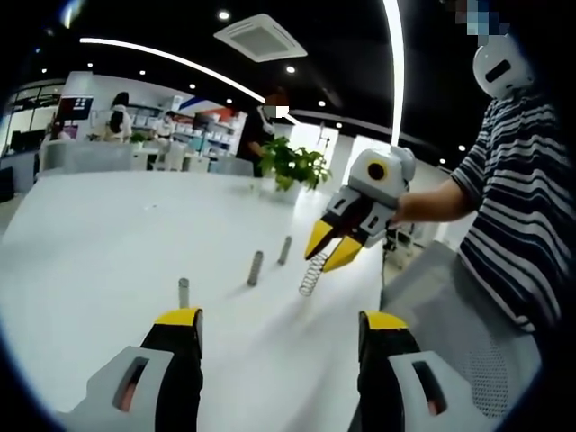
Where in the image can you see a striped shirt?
[513, 207]

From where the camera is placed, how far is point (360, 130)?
4.28 metres

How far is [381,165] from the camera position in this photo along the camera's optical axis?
0.21 metres

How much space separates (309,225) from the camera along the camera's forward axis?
69.8 centimetres

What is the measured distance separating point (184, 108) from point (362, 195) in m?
5.33

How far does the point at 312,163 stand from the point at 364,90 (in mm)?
3194

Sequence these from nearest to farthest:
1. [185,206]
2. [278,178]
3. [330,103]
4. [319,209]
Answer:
1. [185,206]
2. [278,178]
3. [319,209]
4. [330,103]

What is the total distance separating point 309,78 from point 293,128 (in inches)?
84.90

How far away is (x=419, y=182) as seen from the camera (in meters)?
3.81

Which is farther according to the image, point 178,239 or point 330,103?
point 330,103

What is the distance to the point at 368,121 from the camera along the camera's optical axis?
12.489ft

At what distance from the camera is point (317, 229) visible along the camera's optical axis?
210mm

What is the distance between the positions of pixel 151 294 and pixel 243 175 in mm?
1502

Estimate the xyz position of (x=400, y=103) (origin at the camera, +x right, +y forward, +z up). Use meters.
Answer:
(1.825, 2.159, 1.886)

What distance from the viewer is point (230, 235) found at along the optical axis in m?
0.43

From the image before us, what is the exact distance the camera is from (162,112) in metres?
3.39

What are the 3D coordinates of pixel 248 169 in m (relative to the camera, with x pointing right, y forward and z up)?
(-0.312, 1.595, 0.466)

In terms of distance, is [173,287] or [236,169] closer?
[173,287]
